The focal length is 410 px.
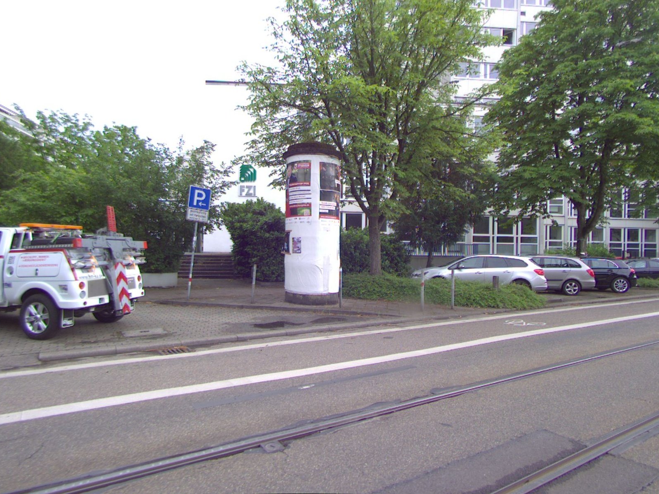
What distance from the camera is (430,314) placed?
33.3 feet

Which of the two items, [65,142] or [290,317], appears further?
[65,142]

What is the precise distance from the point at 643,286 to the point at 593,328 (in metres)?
13.5

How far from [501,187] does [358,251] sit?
8.09 metres

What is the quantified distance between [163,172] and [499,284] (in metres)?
11.1

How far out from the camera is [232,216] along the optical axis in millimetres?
17314

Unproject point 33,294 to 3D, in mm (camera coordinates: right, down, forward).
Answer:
(-5070, 789, 6656)

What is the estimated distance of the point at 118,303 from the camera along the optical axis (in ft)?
23.4

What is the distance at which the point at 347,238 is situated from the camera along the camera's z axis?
17.7 metres

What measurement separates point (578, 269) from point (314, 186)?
11510 mm

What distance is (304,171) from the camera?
10735 millimetres

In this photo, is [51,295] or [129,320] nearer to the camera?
[51,295]

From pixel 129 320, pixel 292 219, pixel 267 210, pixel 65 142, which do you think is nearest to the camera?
pixel 129 320

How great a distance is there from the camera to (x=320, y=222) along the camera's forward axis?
1082 cm

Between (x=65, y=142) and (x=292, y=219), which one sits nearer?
(x=292, y=219)

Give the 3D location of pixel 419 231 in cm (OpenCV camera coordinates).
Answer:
(422, -71, 1934)

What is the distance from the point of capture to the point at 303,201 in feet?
35.2

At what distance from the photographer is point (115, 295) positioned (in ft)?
22.5

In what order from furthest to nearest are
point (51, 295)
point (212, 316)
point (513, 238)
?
1. point (513, 238)
2. point (212, 316)
3. point (51, 295)

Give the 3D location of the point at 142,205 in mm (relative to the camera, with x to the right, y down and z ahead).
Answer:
(-5786, -1245, 12233)

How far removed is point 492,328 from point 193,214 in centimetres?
808

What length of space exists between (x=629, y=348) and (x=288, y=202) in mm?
7733

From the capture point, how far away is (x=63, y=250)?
258 inches
